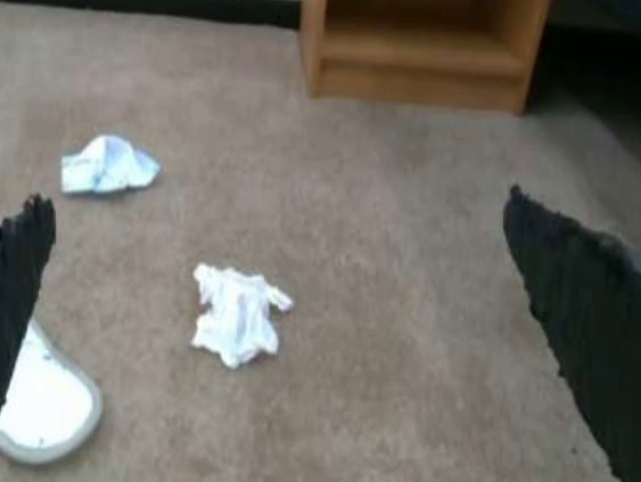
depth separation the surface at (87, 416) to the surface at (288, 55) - 0.720 meters
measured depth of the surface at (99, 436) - 0.474 meters
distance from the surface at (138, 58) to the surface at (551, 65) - 0.906 meters
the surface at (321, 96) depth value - 1.051 meters
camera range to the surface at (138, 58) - 1.073 meters
